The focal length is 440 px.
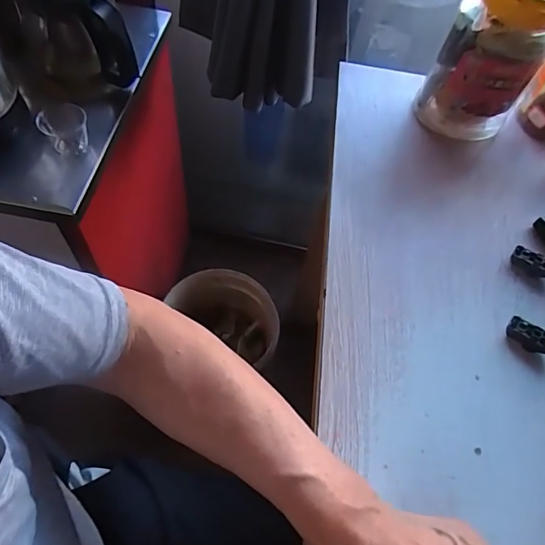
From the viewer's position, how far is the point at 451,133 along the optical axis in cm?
56.3

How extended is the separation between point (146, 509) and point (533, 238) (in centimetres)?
53.0

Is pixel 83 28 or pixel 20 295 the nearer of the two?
pixel 20 295

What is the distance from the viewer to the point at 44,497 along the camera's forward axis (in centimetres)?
33.3

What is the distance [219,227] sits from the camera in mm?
1320

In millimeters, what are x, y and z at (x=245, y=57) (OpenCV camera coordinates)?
(-39, -307, 648)

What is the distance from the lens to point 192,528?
49.5 centimetres

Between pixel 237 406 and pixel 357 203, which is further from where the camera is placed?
pixel 357 203

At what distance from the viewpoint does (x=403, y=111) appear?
0.580m

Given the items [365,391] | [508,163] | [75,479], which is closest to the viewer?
[365,391]

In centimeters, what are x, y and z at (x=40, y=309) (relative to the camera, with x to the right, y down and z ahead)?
(-14.4, 2.3, 27.5)

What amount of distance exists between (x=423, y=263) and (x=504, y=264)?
92 millimetres

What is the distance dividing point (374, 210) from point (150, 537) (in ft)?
1.421

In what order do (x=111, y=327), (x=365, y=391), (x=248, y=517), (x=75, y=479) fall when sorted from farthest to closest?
(x=248, y=517)
(x=75, y=479)
(x=365, y=391)
(x=111, y=327)

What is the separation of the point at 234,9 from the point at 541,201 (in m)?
0.458

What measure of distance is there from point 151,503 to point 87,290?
313 millimetres

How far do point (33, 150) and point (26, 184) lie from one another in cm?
5.3

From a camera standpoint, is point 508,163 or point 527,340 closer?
point 527,340

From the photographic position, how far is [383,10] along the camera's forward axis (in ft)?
3.201

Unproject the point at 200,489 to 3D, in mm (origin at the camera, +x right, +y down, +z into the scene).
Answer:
(-86, 259, 521)

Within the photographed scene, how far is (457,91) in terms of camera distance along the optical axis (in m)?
0.510

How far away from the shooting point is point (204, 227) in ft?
4.318

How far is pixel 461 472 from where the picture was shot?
0.362 metres
